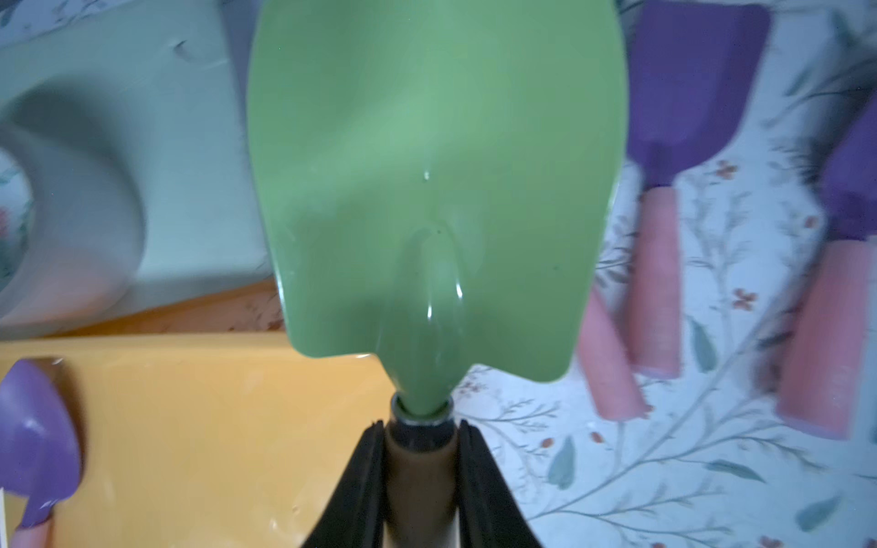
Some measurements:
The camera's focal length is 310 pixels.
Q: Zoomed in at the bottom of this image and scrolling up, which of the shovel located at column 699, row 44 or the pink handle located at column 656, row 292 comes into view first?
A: the pink handle
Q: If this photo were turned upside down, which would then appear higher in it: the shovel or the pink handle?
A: the pink handle
